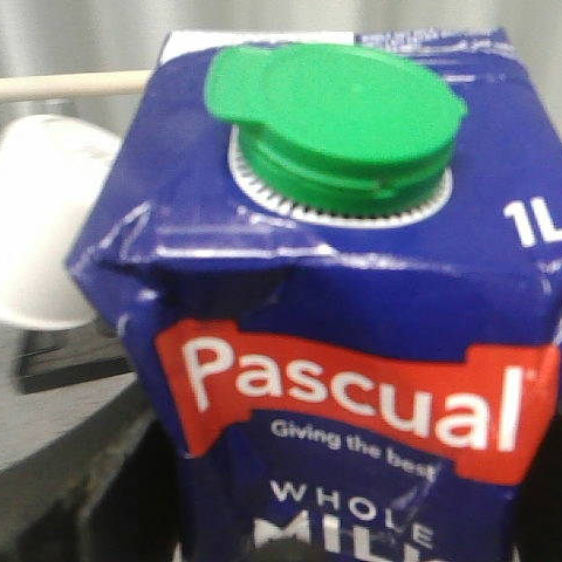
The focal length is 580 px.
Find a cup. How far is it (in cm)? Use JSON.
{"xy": [35, 187], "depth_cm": 27.9}
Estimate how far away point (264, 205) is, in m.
0.07
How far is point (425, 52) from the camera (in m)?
0.10
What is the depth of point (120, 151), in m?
0.08
